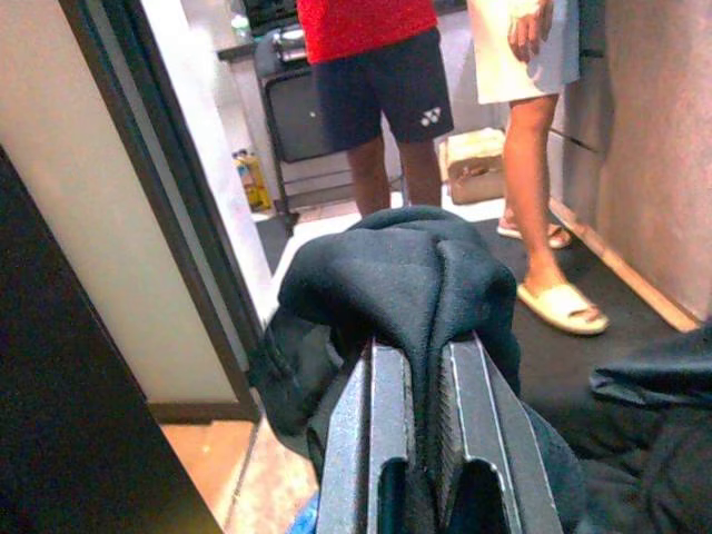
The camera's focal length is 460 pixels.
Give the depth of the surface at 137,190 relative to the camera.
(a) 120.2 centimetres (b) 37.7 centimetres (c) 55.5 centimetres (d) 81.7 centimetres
d
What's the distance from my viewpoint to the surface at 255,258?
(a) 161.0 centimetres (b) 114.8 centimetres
b
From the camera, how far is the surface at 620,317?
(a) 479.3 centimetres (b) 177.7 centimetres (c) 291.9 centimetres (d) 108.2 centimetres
d
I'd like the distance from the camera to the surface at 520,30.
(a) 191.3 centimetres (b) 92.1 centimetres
b
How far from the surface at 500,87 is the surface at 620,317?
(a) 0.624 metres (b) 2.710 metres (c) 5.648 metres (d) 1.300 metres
a
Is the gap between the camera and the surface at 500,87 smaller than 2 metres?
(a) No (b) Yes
b
